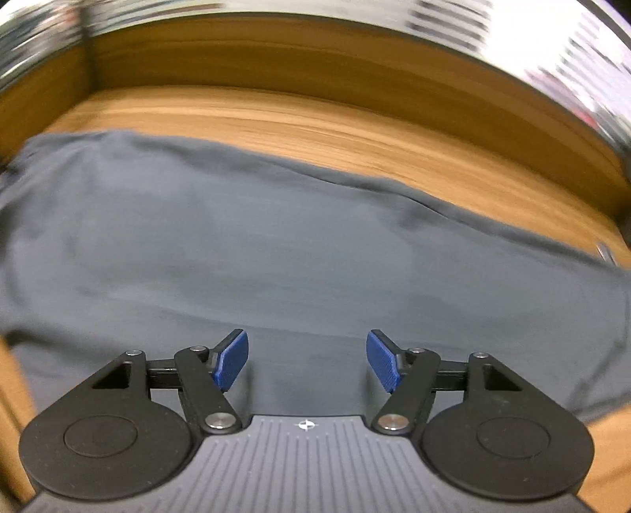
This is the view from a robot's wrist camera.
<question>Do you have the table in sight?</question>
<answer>Yes</answer>
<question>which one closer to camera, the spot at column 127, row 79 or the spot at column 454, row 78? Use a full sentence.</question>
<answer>Measured from the camera, the closer of the spot at column 127, row 79 and the spot at column 454, row 78 is the spot at column 454, row 78.</answer>
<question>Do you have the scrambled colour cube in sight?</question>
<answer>No</answer>
